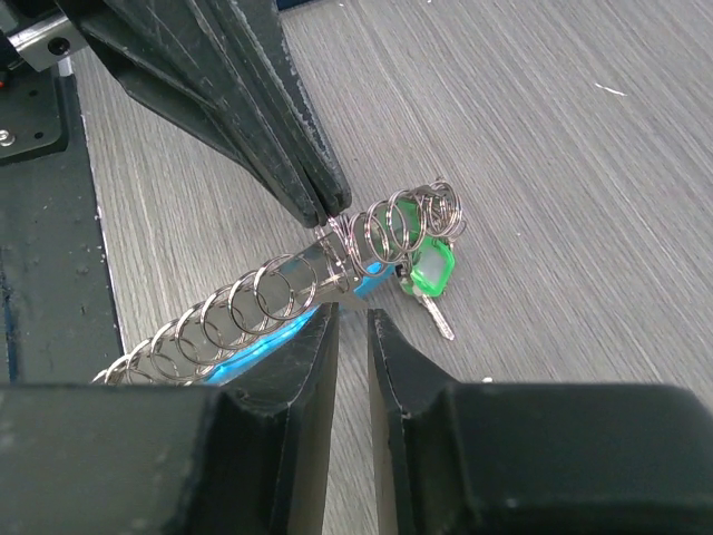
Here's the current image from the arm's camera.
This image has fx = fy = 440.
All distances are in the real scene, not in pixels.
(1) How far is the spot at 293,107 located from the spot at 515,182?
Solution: About 22.3 centimeters.
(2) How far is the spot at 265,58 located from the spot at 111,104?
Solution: About 28.3 centimeters.
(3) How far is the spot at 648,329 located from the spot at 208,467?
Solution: About 28.6 centimeters.
